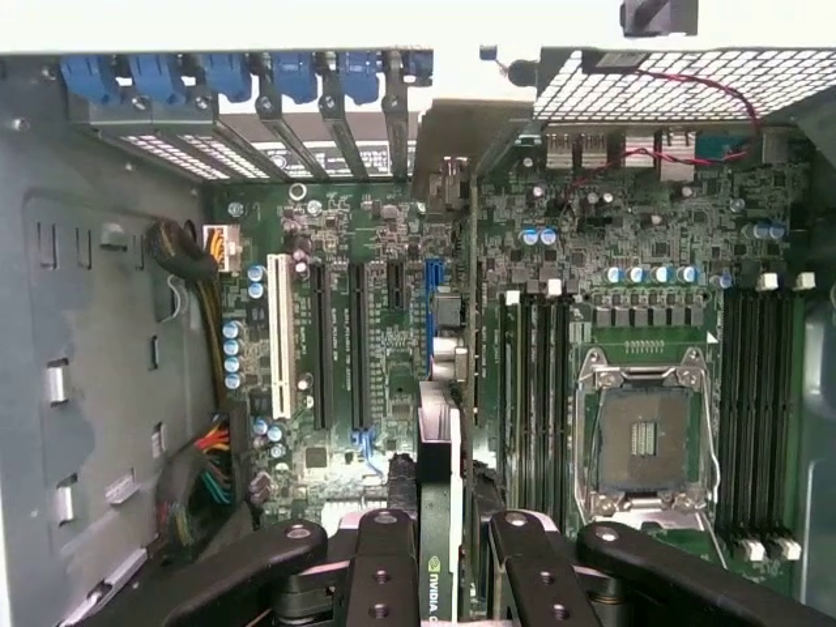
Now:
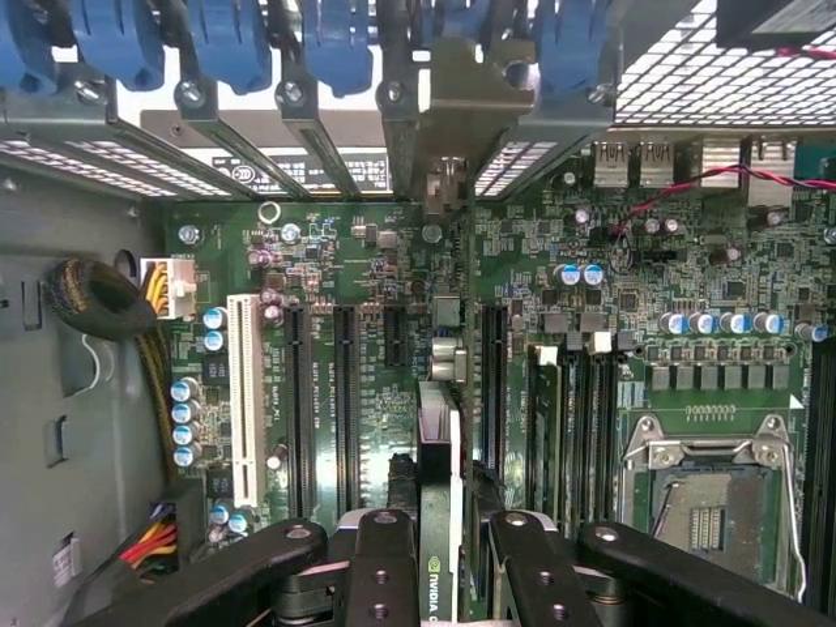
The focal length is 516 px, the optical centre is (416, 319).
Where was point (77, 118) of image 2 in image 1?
[195, 120]
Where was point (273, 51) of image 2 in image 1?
[318, 77]
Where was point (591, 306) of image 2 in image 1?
[548, 262]
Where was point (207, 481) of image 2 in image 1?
[250, 402]
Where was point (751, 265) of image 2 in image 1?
[674, 229]
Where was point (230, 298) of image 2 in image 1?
[269, 256]
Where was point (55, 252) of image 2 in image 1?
[151, 217]
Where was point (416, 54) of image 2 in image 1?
[405, 77]
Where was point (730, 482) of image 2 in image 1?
[661, 401]
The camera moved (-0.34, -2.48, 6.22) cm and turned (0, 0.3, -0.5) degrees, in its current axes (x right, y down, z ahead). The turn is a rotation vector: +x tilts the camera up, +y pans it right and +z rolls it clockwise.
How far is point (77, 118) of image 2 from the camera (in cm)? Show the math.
Same point in image 1: (195, 120)
Lens distortion: small
With the camera's turn undone = (195, 120) rotated by (0, -0.3, 0.5) degrees = (194, 118)
Shift in x = 194 - 77 = 117 px
Pixels from centre = 194 - 416 = -222 px
Depth = (focal length * move right - pixels from centre * move ahead) / shift = (516 * (-0.34) - (-222) * 6.22) / 117 = (-175.44 - (-1380.84)) / 117 = 1205.4 / 117 = 10.3 cm
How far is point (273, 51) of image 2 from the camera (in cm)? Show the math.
Same point in image 1: (318, 77)
Lens distortion: small
With the camera's turn undone = (318, 77) rotated by (0, -0.3, 0.5) degrees = (317, 76)
Shift in x = 317 - 273 = 44 px
Pixels from centre = 317 - 416 = -99 px
Depth = (focal length * move right - pixels from centre * move ahead) / shift = (516 * (-0.34) - (-99) * 6.22) / 44 = (-175.44 - (-615.78)) / 44 = 440.34 / 44 = 10.0 cm
